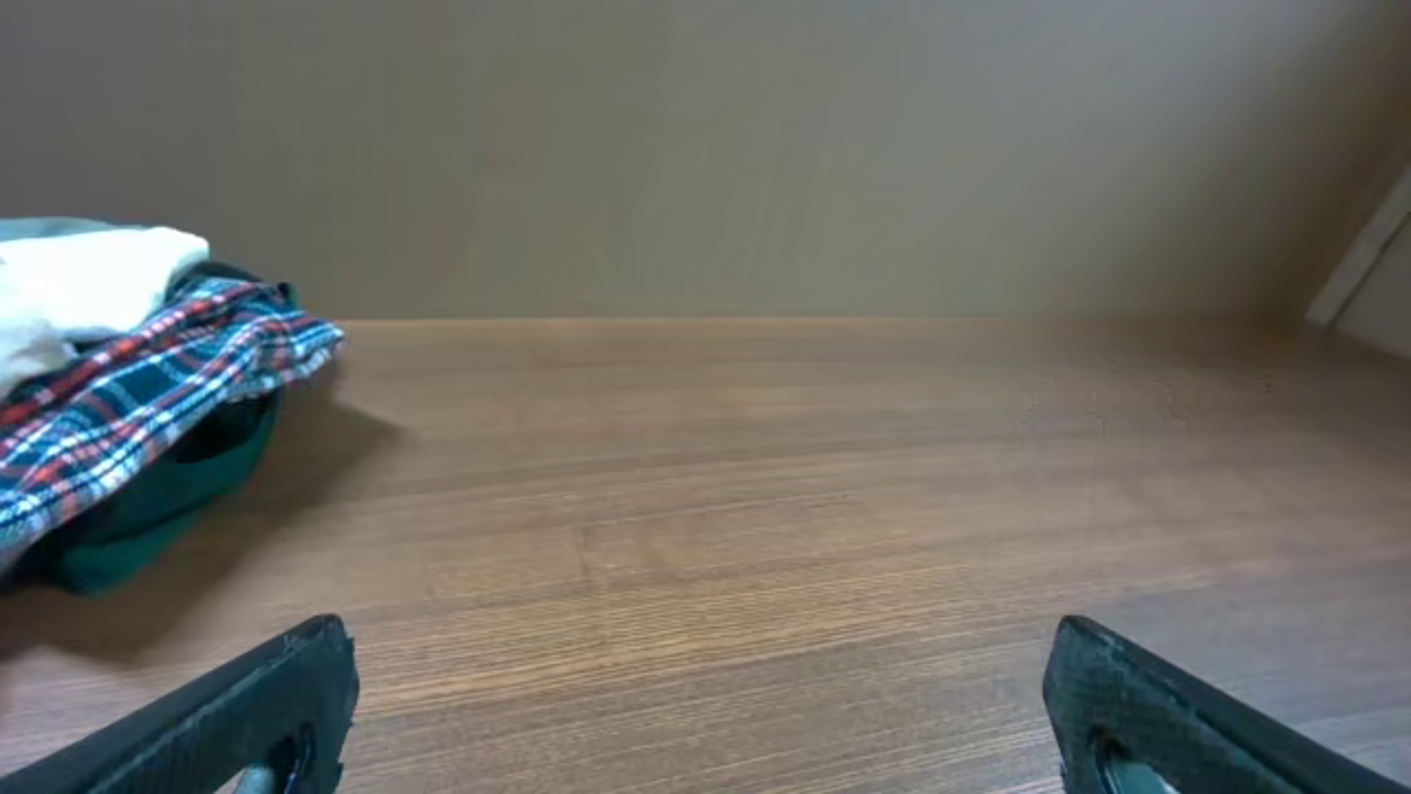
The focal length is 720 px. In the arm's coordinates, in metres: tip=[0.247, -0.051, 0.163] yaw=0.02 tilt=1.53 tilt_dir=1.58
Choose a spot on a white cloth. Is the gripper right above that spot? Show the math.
White cloth: pixel (91, 279)
Where the gripper would land: below the image
Error right in the image ≈ -0.281 m
Error up in the image ≈ 0.250 m
Image right, in the arm's axes = (cos(yaw), sin(yaw)) = (cos(0.02), sin(0.02)) = (1.000, 0.020)
Image up, in the arm's axes = (-sin(yaw), cos(yaw)) = (-0.020, 1.000)
Move = error right × image right + error up × image up = -0.281 × (1.000, 0.020) + 0.250 × (-0.020, 1.000) = (-0.286, 0.244) m
Target = tip + move = (0.247, -0.051) + (-0.286, 0.244) = (-0.039, 0.193) m
Distance to move = √((-0.286)² + 0.244²) = 0.376 m
Lined up (within 0.02 m)? 0.376 ≥ 0.02, so no
